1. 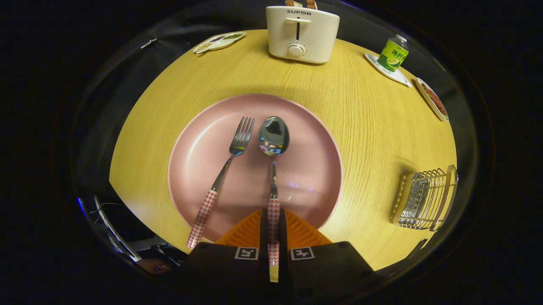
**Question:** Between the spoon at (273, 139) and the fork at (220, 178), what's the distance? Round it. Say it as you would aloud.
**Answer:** Eight centimetres.

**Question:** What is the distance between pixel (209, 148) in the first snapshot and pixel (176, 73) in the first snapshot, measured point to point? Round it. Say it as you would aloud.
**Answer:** Thirty-three centimetres.

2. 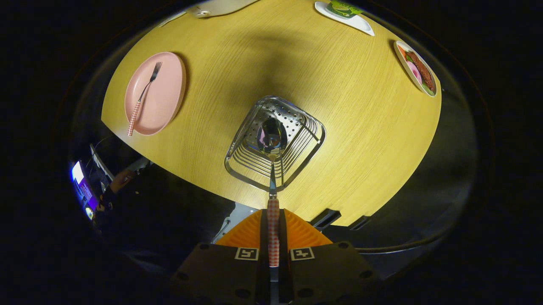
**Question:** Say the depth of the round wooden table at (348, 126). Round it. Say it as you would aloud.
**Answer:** Twenty-one centimetres.

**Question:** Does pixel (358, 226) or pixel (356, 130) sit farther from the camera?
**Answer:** Pixel (358, 226).

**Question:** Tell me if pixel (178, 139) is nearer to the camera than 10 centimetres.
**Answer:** Nope.

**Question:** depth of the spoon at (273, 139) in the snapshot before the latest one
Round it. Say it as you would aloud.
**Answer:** Fifteen centimetres.

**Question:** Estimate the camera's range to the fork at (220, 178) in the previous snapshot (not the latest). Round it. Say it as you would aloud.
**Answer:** Sixteen centimetres.

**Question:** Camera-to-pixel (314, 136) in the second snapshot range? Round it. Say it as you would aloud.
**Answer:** Twenty-two centimetres.

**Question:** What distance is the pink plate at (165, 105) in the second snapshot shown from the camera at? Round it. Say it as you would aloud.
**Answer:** Nineteen centimetres.

